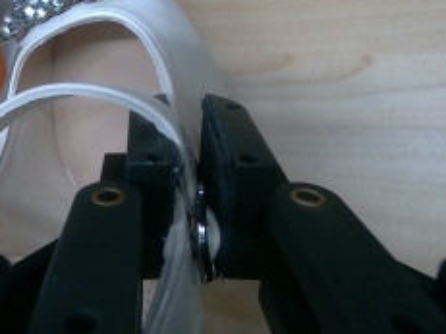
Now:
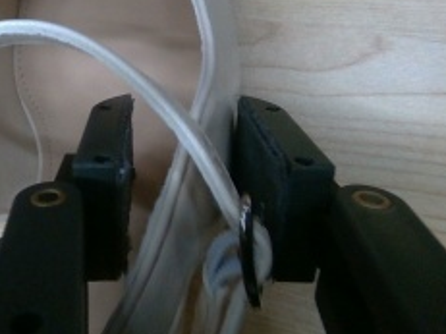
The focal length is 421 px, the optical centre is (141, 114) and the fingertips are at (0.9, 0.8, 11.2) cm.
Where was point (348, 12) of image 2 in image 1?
[340, 42]
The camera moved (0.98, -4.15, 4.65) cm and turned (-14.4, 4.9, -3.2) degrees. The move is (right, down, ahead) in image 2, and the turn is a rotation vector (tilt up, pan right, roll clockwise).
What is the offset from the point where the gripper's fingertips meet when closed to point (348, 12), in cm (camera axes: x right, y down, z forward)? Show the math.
Same point in image 1: (340, 42)
Lens distortion: small
With the camera's turn undone = (340, 42) rotated by (14.4, -4.9, 3.2) degrees = (317, -58)
Shift in y = -58 - 12 = -70 px
Pixels from centre = -58 - 114 = -172 px
Depth = (focal length * move down - pixels from centre * move ahead) / shift = (421 * (-4.15) - (-172) * 4.65) / (-70) = (-1747.15 - (-799.8)) / (-70) = -947.35 / (-70) = 13.5 cm
Right of the camera = (x - centre x) * depth / focal length = (348 - 141) * 13.5 / 421 = 6.6 cm
Down from the camera = (y - centre y) * depth / focal length = (12 - 114) * 13.5 / 421 = -3.3 cm
Offset = (right, down, depth) - fingertips = (6.6, -3.3, 13.5) - (0.9, 0.8, 11.2) = (5.7, -4.1, 2.3) cm
Between the fingers? no
